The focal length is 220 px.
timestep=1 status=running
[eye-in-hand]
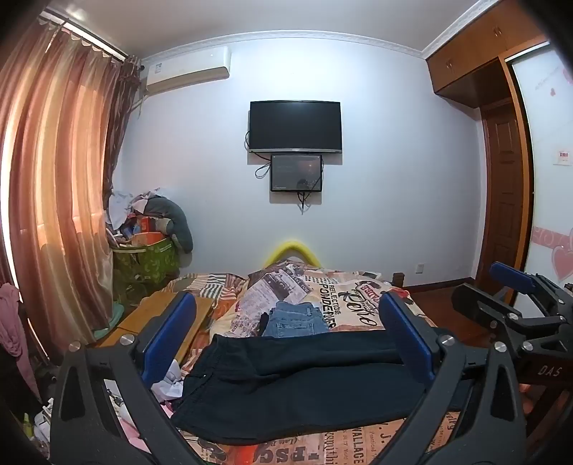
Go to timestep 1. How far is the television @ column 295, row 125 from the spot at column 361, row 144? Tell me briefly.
Around 0.56 meters, point to point.
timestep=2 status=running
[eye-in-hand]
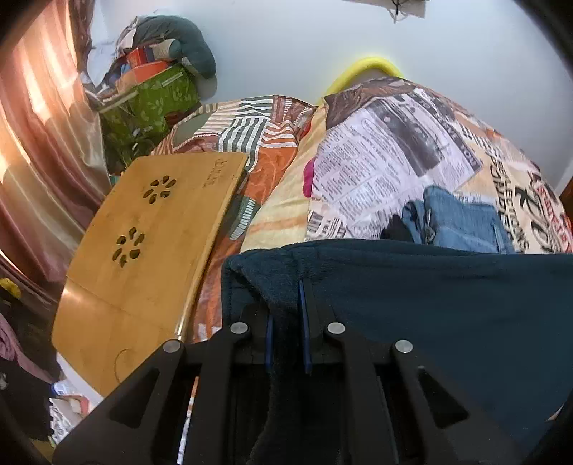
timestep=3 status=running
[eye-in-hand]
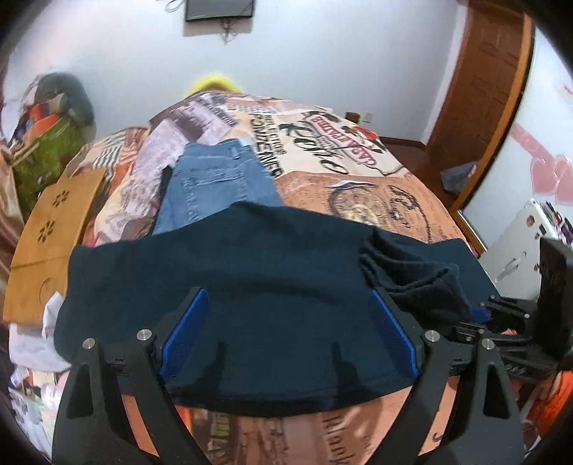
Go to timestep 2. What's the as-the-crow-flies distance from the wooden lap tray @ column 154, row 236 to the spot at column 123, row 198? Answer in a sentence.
The distance is about 0.16 meters.
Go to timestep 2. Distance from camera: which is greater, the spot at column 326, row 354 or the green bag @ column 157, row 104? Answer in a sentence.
My answer is the green bag @ column 157, row 104.
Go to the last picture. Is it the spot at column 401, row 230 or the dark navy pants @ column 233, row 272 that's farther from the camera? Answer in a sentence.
The spot at column 401, row 230 is deeper.
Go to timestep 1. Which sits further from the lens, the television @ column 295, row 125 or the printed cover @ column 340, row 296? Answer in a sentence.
It's the television.
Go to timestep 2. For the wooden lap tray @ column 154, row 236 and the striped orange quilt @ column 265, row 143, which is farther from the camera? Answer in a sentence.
The striped orange quilt is the more distant one.
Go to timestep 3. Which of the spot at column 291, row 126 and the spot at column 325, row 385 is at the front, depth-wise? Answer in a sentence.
The spot at column 325, row 385 is nearer the lens.
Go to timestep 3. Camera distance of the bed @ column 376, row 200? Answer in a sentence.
It's about 0.38 meters away.
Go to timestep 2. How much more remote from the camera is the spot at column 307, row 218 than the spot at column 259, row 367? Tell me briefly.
By about 0.23 meters.
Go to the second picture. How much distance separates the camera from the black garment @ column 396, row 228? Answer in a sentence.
It's roughly 0.25 meters from the lens.
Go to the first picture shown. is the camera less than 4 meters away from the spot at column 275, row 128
Yes.
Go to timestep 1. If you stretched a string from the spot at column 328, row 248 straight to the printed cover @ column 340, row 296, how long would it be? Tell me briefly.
Around 0.94 meters.
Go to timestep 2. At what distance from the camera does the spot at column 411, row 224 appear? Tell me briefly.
0.25 meters from the camera.
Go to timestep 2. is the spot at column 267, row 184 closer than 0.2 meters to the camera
No.
